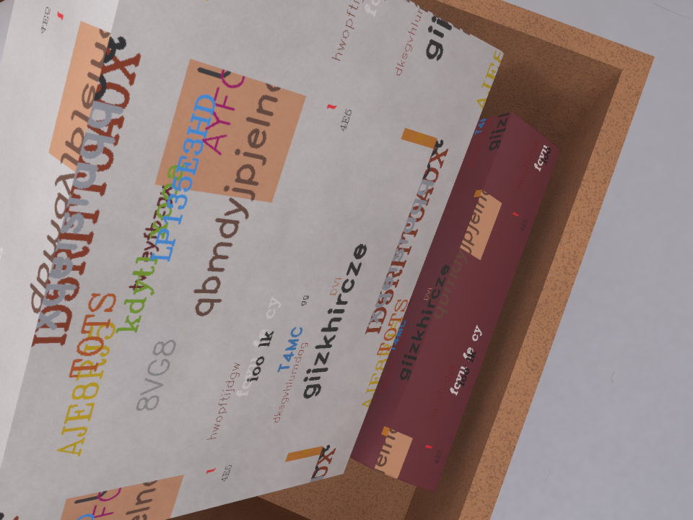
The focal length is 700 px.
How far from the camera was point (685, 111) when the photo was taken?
516 millimetres

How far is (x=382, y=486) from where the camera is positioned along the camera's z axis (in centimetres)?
46.3

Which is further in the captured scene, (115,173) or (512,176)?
(512,176)

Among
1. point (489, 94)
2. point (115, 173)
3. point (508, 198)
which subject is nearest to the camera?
point (115, 173)

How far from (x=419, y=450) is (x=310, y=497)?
162mm

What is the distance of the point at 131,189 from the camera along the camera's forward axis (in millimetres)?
192

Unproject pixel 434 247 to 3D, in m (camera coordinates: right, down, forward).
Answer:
(0.044, -0.006, 0.353)

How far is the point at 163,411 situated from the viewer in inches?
9.17

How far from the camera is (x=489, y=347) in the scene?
0.40 meters

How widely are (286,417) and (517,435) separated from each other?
4.04 inches

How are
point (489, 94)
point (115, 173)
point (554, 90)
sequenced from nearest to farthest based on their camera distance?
point (115, 173), point (554, 90), point (489, 94)

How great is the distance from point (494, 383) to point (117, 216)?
21.3 cm

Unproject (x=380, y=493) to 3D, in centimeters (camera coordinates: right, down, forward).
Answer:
(2.3, 15.3, 46.2)

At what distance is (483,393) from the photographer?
0.36m

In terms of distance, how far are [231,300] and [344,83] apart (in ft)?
0.26

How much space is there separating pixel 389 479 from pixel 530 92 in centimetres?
26.0

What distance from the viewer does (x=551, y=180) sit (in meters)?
0.42

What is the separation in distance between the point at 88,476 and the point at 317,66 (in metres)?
0.15

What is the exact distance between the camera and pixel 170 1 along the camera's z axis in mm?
178

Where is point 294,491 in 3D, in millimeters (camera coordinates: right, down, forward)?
(-34, 152, 462)

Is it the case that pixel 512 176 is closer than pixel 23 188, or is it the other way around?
pixel 23 188

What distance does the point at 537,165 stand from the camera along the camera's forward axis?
1.181 feet

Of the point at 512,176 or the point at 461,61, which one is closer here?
the point at 461,61
